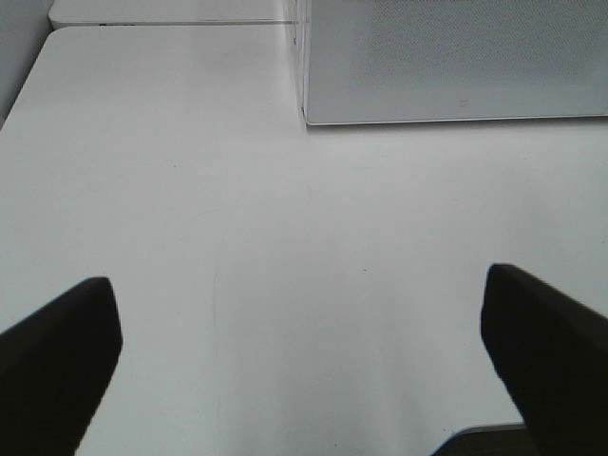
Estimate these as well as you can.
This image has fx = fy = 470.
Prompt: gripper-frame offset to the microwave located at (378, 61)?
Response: The fingertips need to go 0.085m to the right, 0.041m up and 0.405m forward.

